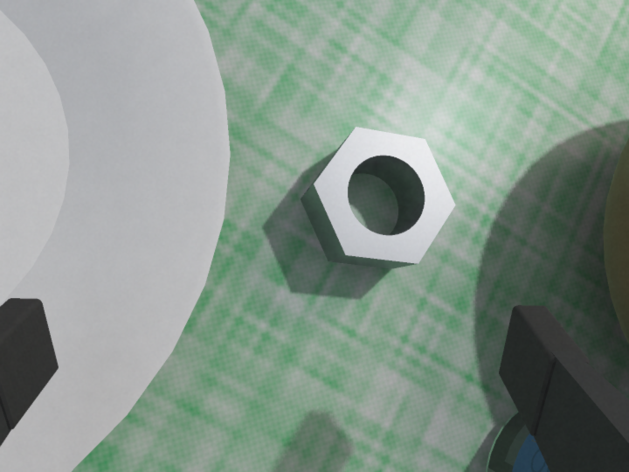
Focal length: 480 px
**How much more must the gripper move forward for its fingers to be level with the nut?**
5.7 cm

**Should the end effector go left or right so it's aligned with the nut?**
right

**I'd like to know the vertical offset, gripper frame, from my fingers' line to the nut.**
1.6 cm up

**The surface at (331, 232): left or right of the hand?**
right

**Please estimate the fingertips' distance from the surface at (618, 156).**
15.9 cm

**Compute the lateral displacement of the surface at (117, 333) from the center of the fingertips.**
4.3 cm left

